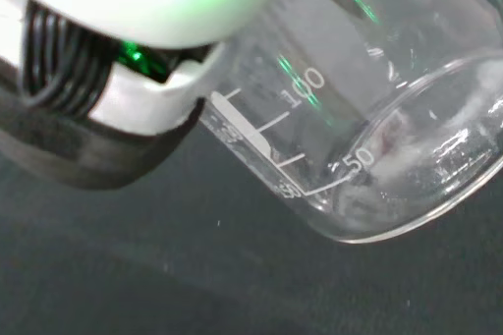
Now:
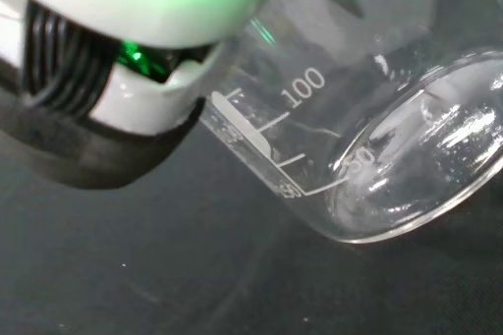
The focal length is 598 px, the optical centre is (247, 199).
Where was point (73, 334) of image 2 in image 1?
[179, 272]
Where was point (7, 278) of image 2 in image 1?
[86, 207]
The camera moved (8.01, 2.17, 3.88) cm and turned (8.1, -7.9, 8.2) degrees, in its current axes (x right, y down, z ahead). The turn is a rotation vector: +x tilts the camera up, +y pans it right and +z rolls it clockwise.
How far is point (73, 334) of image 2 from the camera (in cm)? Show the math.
In image 1: (179, 272)
Lens distortion: small
With the camera's turn undone = (179, 272) rotated by (-8.1, 7.9, -8.2) degrees = (278, 362)
Shift in x = 278 - 73 = 205 px
Pixels from centre = 278 - 247 = 31 px
Depth = (focal length * move right - pixels from centre * move ahead) / shift = (598 * 8.01 - 31 * 3.88) / 205 = (4789.98 - 120.28) / 205 = 4669.7 / 205 = 22.8 cm
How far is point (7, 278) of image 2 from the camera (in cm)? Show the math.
In image 1: (86, 207)
Lens distortion: small
With the camera's turn undone = (86, 207) rotated by (-8.1, 7.9, -8.2) degrees = (179, 308)
Shift in x = 179 - 7 = 172 px
Pixels from centre = 179 - 247 = -68 px
Depth = (focal length * move right - pixels from centre * move ahead) / shift = (598 * 8.01 - (-68) * 3.88) / 172 = (4789.98 - (-263.84)) / 172 = 5053.82 / 172 = 29.4 cm
